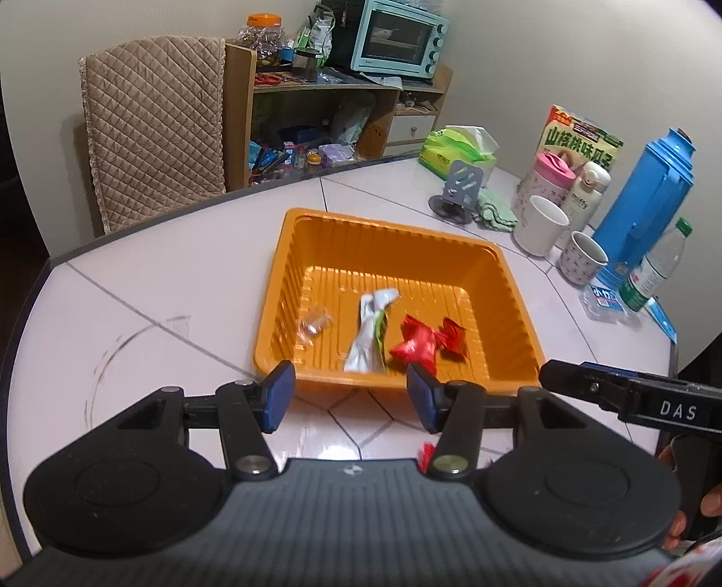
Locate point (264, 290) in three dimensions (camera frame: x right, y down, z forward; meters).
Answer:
(-0.100, 0.005, 0.374)

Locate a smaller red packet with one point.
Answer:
(453,337)

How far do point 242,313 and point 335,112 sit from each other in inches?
48.87

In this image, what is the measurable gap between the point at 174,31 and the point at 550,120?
1.13 m

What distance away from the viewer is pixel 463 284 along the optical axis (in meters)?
0.43

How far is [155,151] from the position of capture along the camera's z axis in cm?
81.3

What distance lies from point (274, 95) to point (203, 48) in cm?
49.8

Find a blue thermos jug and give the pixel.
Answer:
[645,203]

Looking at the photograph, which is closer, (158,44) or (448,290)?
(448,290)

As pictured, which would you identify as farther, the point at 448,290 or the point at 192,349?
the point at 448,290

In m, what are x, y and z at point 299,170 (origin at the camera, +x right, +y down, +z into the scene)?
(-0.190, -0.416, 1.156)

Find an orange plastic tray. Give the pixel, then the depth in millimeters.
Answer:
(392, 235), 395 millimeters

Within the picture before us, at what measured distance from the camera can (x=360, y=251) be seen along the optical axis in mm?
405

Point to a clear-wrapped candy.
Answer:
(315, 323)

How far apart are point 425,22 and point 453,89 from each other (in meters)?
0.33

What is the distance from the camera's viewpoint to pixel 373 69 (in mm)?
1037

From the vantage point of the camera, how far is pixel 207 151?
3.042 ft

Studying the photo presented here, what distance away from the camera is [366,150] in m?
1.30

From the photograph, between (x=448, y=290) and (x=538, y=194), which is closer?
(x=448, y=290)

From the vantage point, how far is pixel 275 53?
87.3 cm

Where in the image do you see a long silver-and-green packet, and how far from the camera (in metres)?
(367, 337), 0.324 metres

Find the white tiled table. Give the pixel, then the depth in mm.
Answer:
(180, 280), 358 mm

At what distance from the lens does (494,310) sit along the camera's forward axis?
0.38m
